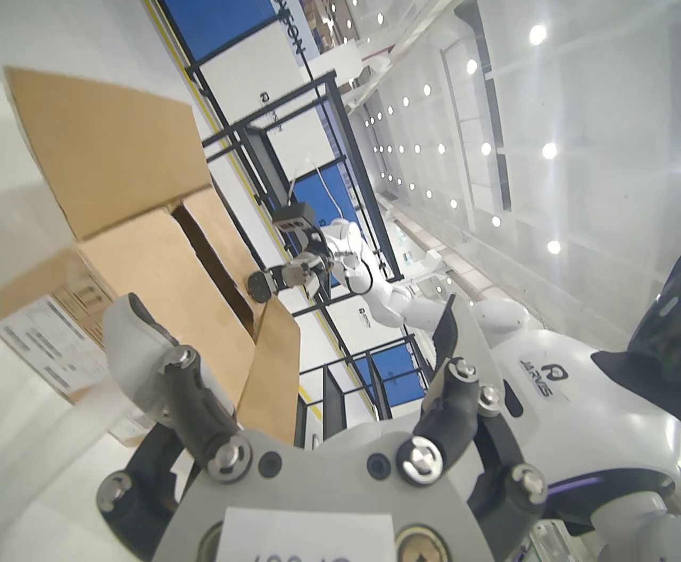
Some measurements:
Tell me how far into the scene point <563, 142> sits, measured from the camera.
A. 7 feet
B. 5 feet
C. 11 feet
-> C
In terms of distance to the camera, which is greater: point <83, 394> or point <232, 172>?
A. point <83, 394>
B. point <232, 172>
-> B
Is point <180, 391> more in the foreground than point <499, 140>?
A. Yes
B. No
-> A
How far apart, point to point, are point <563, 142> and point <174, 369>?
A. 29 feet
B. 17 feet
C. 11 feet
D. 7 feet
-> B
What is the distance between the camera and point <338, 411>? In feet, please. Round it.
-> 6 feet
